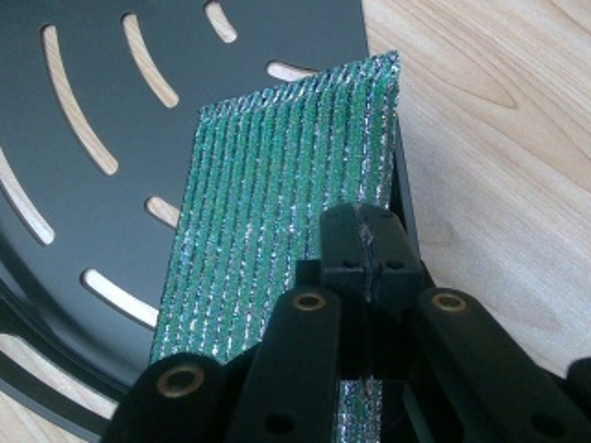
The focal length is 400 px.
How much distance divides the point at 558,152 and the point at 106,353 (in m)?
0.204

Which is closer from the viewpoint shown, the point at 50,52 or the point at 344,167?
the point at 344,167

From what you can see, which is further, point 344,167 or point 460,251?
point 460,251

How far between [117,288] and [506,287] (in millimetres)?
158

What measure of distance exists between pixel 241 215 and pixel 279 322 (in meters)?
0.074

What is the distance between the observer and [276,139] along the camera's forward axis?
0.137 m

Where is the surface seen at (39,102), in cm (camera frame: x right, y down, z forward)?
(-12.0, -5.6, 19.3)

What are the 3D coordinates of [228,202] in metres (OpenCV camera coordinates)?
(-0.023, -0.007, 0.143)

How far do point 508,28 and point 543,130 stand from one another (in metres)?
0.050

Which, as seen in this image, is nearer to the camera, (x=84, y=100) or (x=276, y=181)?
(x=276, y=181)

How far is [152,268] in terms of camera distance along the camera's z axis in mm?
171

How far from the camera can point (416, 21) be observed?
0.180 meters

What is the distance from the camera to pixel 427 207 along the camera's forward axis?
0.163 metres

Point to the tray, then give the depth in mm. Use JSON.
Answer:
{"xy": [63, 139], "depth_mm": 188}

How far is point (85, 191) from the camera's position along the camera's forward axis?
0.182 meters

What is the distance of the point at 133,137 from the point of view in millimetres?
184

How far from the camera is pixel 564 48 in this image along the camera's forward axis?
0.169 meters

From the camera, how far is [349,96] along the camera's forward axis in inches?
4.73

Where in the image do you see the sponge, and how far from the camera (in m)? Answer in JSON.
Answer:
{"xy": [285, 213], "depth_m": 0.126}
